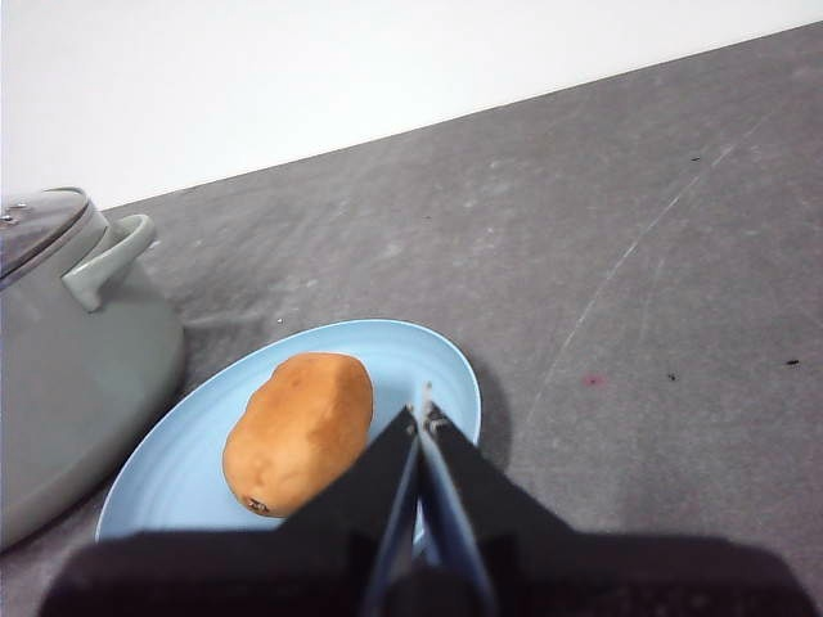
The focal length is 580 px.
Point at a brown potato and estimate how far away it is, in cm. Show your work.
Pixel: (298, 436)
Endpoints: (240, 500), (359, 362)
Size in pixels = √((359 − 240)² + (500 − 362)²) = 182 px
Physical size ≈ 8.5 cm
Distance = focal length × physical size ÷ size in pixels = 580 × 8.5 ÷ 182 = 27.1 cm
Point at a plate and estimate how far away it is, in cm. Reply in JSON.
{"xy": [170, 485], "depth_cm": 31.8}
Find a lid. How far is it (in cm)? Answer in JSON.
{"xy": [23, 221], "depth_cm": 36.8}
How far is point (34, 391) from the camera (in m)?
0.30
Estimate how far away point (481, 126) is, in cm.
69.9
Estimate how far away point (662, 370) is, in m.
0.29
